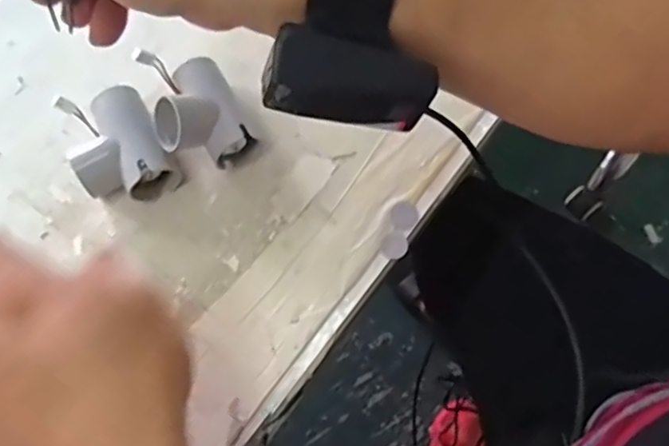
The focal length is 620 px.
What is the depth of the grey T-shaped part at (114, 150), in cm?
41.2
